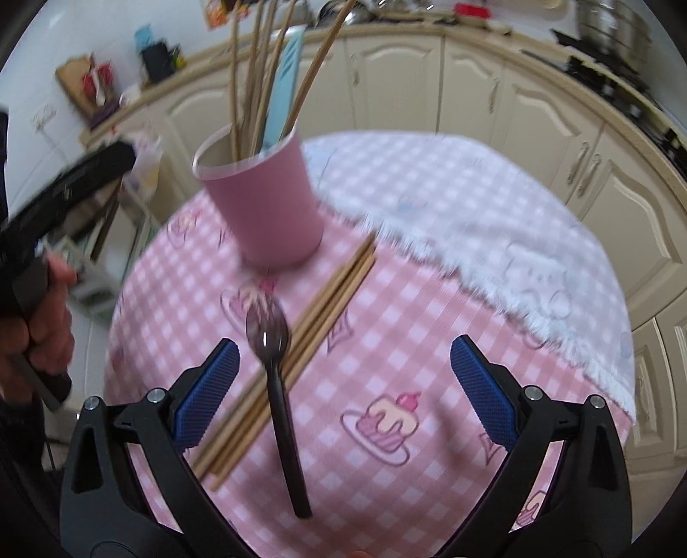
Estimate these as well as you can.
Operator: How long would a straight line from the point at (539, 392) to the point at (245, 214) be in mm? Just the number.
Robot: 190
Operator: Give me the depth of the point at (503, 347). Report lengths in mm. Just the number.
Robot: 169
Operator: What's the depth to the point at (445, 345) in mm? Just the number.
Robot: 178
